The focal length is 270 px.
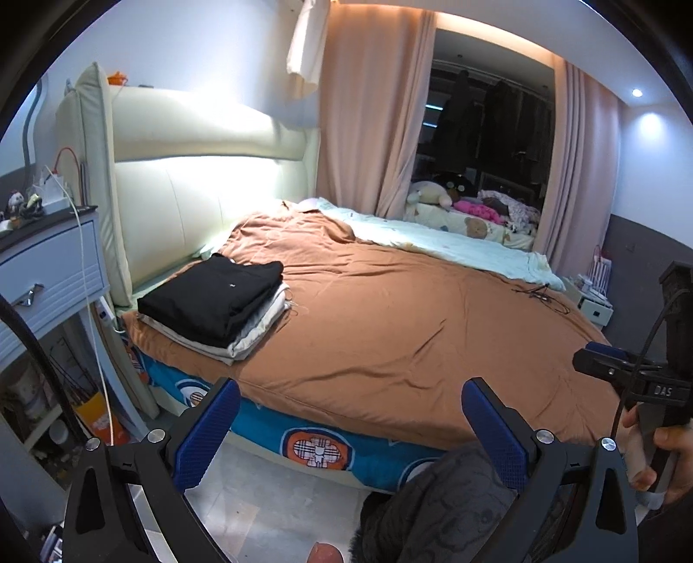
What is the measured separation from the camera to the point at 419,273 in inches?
40.01

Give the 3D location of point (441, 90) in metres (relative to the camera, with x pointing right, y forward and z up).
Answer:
(0.879, 1.827, 1.951)

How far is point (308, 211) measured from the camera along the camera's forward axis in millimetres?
1229

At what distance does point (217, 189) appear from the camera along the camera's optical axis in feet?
2.900

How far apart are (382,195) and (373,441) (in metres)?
1.733

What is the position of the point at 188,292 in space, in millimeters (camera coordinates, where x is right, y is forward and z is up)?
(-328, 478, 10)

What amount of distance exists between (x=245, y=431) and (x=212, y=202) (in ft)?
2.621

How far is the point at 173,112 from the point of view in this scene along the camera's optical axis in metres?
0.559

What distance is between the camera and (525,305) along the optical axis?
36.01 inches

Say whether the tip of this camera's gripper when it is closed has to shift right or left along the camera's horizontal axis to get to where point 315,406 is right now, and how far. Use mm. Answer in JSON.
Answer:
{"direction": "left", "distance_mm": 55}

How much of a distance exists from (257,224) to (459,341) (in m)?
0.795

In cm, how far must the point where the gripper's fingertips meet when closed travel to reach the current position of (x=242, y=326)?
40.1

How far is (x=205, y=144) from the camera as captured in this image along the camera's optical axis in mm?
767

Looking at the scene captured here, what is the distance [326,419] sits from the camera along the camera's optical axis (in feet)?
1.363

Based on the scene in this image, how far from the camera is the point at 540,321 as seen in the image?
81.2cm

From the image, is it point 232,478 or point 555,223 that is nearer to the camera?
point 232,478

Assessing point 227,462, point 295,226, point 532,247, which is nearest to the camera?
point 227,462

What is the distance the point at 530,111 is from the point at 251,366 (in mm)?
2649

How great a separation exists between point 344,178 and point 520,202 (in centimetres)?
161.4

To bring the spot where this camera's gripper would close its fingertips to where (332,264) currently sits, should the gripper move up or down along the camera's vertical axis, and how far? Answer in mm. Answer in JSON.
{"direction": "up", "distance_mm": 156}

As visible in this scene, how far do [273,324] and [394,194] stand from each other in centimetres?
151.4

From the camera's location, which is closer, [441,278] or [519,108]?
[441,278]

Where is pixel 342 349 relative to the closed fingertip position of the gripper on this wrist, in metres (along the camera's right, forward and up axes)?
(-0.011, 0.404, -0.070)

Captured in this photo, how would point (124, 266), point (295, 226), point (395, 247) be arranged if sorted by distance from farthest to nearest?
point (395, 247) > point (295, 226) > point (124, 266)

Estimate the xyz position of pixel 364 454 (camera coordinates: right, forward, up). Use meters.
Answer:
(0.031, 0.460, -0.309)

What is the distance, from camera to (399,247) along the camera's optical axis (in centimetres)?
129.7

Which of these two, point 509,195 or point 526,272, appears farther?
point 509,195
